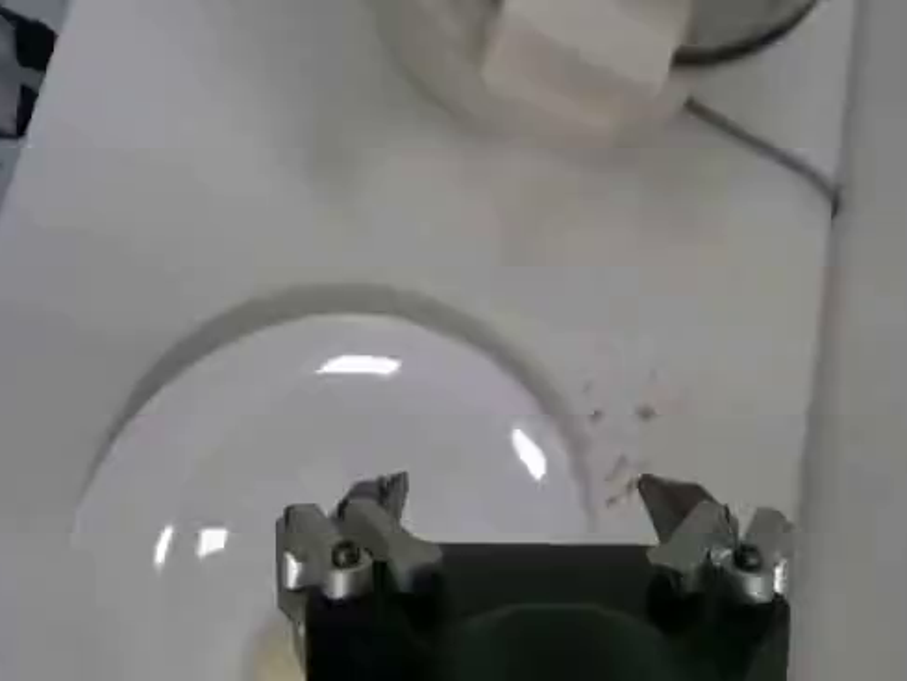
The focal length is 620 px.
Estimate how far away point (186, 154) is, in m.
0.396
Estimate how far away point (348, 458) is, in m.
0.404
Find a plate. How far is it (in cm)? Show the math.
Location: (339, 398)
Endpoints: (91, 585), (524, 386)
Apparent size = sqrt((524 - 91)^2 + (585 - 386)^2) = 477 px
Real size ≈ 28.8 cm
Distance from the camera = focal length * real size / apparent size = 620 * 28.8 / 477 = 37.4 cm
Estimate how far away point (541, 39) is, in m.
0.288
